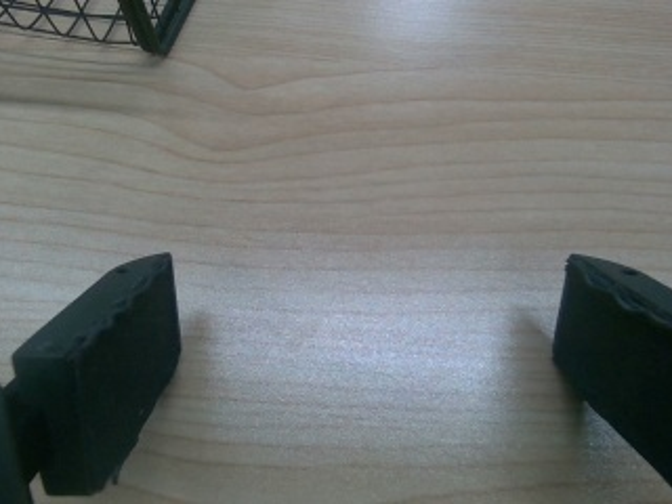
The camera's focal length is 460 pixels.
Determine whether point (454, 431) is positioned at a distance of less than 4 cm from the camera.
No
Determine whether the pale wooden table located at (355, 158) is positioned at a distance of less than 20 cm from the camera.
Yes
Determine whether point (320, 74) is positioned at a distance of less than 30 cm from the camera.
Yes
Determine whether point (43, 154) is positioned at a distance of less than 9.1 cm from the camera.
No
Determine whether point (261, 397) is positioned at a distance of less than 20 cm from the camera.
Yes
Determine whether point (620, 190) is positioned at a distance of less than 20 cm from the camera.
Yes
